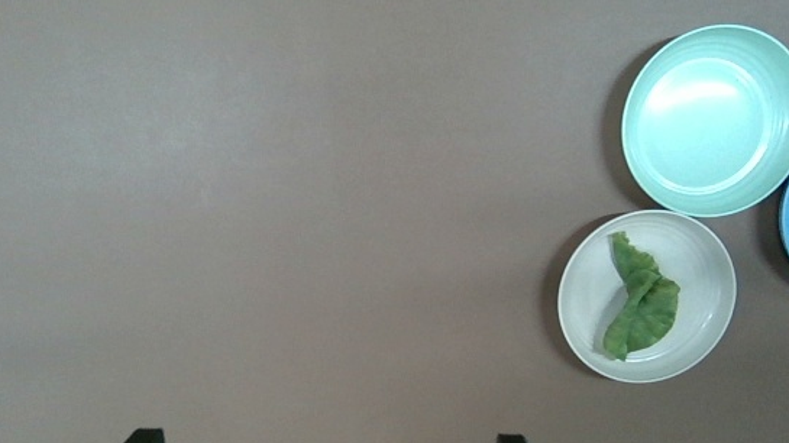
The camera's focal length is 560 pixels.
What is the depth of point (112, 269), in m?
0.64
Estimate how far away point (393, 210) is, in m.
0.62
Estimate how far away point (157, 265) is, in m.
0.63
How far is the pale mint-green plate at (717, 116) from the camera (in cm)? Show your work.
Real size ~ 19.7 cm
Edges: (716, 26), (716, 214)
Size in pixels = 214 - 26 = 188 px
Depth = focal length * real size / size in pixels = 560 * 19.7 / 188 = 58.7 cm
